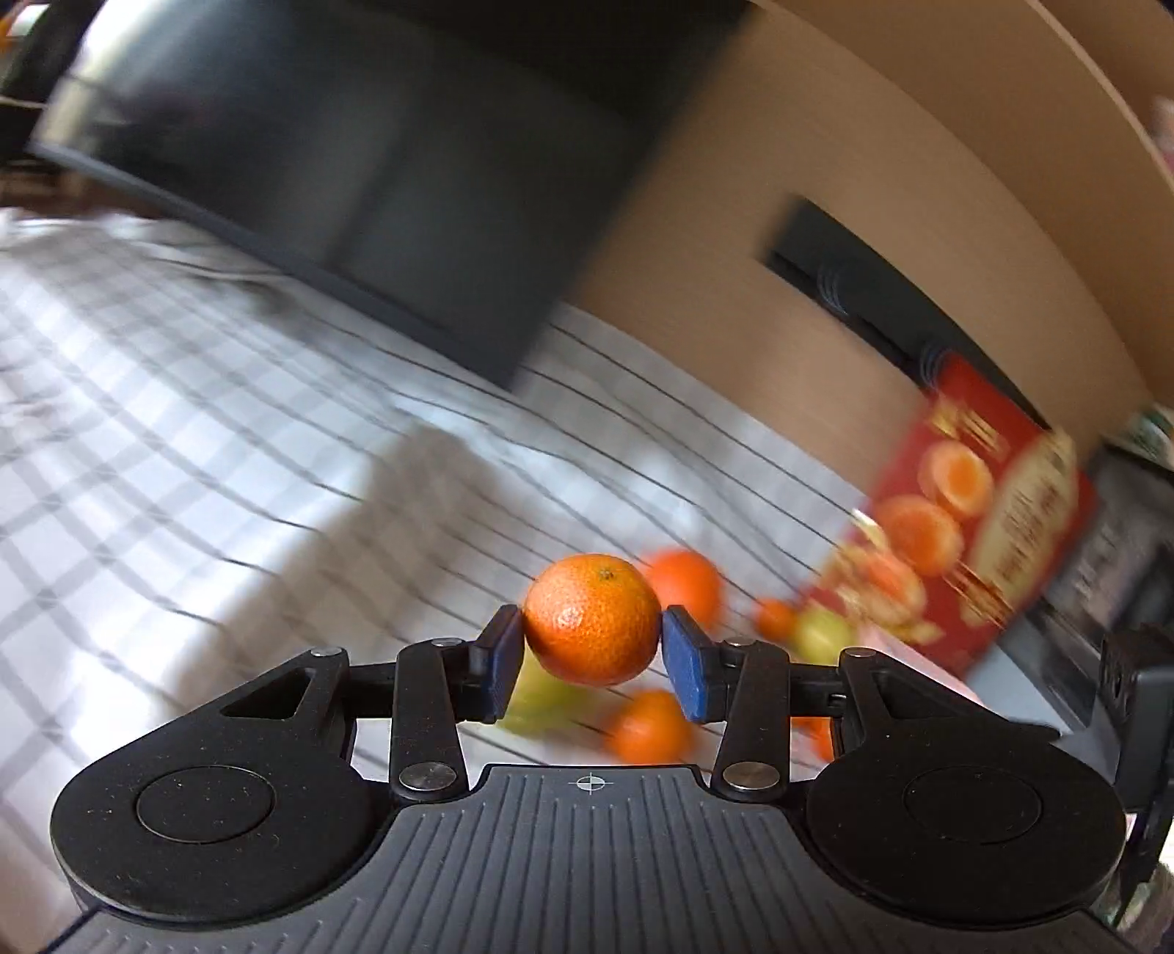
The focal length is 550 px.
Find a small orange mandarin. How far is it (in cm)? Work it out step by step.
Pixel: (593, 618)
Endpoints: (591, 553), (591, 687)
Size in the image = 687 - 553 = 134 px
Physical size ~ 3.6 cm
Distance from the camera = focal length * physical size / size in the image = 550 * 3.6 / 134 = 14.8 cm
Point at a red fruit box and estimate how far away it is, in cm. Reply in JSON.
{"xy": [976, 536], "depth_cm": 47.4}
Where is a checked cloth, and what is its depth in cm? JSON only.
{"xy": [221, 440], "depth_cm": 26.4}
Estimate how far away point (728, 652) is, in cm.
10.3
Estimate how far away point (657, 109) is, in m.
0.356
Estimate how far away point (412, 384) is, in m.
0.491
